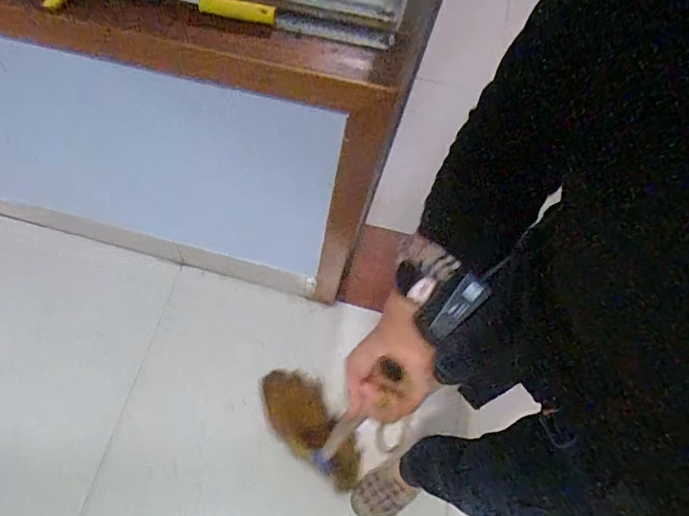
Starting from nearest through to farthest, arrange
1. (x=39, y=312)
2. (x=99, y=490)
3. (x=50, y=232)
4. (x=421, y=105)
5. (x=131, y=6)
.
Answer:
(x=131, y=6) → (x=421, y=105) → (x=99, y=490) → (x=39, y=312) → (x=50, y=232)

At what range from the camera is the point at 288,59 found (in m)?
0.59

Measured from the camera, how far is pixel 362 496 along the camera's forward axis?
43.45 inches

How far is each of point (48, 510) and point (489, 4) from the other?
134.9 cm

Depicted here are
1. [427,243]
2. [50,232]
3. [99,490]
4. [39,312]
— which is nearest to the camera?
[427,243]

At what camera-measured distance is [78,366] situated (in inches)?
44.89

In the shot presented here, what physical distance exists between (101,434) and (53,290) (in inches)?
15.73

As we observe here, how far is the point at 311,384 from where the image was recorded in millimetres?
1220

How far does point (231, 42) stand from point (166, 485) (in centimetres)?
98.2

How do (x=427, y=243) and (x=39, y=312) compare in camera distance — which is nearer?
(x=427, y=243)

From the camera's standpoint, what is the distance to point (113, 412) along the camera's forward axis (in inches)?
45.05

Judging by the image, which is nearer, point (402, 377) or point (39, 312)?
point (402, 377)

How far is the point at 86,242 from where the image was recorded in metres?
1.29

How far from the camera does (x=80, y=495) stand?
1.04 metres

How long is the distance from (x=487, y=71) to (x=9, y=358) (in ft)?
4.05

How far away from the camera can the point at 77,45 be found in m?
0.60

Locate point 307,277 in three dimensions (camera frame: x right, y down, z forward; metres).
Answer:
(-0.102, 0.052, 1.249)

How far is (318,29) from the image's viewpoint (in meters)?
0.62

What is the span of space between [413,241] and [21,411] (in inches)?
43.90

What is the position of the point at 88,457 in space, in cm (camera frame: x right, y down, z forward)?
(-62.2, 48.6, 108.7)

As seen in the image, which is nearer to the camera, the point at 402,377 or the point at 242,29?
the point at 402,377

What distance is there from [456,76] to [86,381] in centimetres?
109.9

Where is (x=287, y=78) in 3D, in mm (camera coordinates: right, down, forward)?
(-73, -222, 580)
